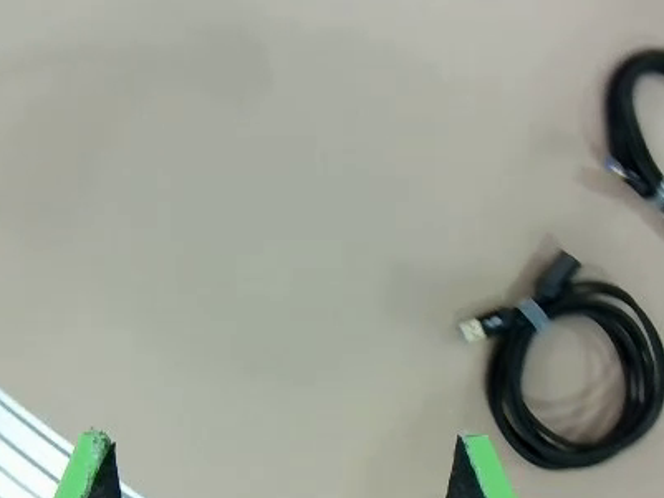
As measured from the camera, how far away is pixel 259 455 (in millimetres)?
370

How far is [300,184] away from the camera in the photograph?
1.257 feet

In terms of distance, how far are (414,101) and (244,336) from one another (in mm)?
191

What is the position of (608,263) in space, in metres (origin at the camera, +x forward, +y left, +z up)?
(0.389, -0.194, -0.007)

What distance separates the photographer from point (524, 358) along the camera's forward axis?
1.197 ft

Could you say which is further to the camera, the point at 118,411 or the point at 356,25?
the point at 356,25

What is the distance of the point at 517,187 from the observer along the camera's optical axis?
389 mm

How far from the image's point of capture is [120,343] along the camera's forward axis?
0.371m

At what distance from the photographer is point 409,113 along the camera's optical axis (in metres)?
0.390

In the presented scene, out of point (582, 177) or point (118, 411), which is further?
point (582, 177)

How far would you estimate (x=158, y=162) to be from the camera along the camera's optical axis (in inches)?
14.97

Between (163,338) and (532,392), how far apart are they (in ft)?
0.813

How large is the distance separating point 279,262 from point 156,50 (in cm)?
17.0

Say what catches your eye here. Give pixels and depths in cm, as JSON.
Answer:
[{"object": "larger black coil", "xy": [578, 371], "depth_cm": 38.3}]

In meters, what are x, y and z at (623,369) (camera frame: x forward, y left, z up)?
(0.383, -0.208, -0.081)

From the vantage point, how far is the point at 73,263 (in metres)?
0.373

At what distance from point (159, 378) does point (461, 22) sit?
0.319 metres
